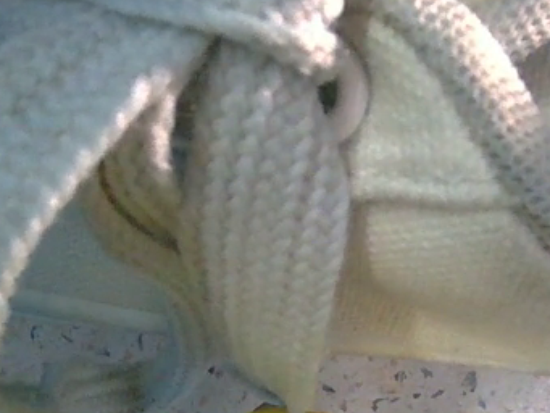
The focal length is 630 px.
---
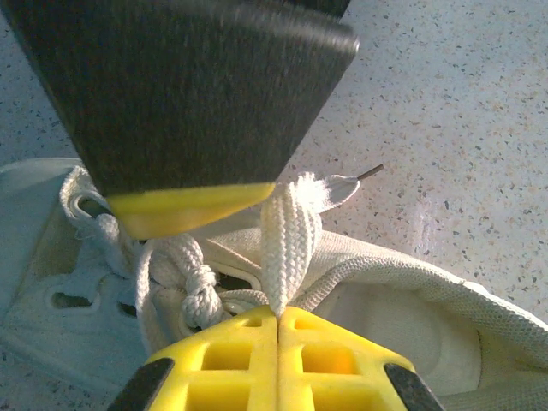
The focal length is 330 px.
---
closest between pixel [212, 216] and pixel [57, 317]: Pixel [212, 216].
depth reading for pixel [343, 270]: 4.1in.
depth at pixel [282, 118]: 2.5in.
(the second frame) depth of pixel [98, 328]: 4.9in.
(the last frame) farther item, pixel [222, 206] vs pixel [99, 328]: Pixel [99, 328].
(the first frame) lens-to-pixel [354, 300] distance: 2.9in.
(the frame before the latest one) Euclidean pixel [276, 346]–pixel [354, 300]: 0.4in.
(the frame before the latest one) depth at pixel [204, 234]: 2.6in.
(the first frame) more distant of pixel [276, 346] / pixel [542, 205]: Pixel [276, 346].
